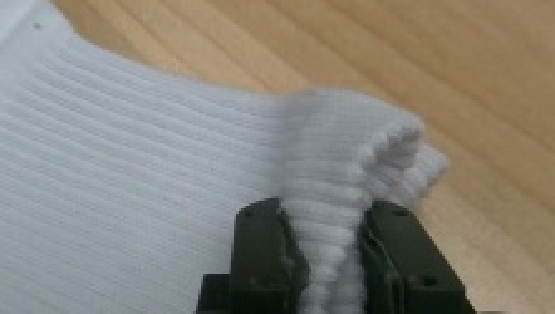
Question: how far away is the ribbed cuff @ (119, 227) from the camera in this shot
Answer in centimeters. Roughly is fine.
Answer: 11 centimeters from the camera.

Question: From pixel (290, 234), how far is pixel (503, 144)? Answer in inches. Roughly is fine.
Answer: Around 3 inches.

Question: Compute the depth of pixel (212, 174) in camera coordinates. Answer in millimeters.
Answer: It's roughly 112 millimeters from the lens.

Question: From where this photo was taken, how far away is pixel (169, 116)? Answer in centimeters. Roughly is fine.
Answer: The camera is 12 centimeters from pixel (169, 116).

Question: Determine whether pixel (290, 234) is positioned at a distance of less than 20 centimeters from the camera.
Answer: yes

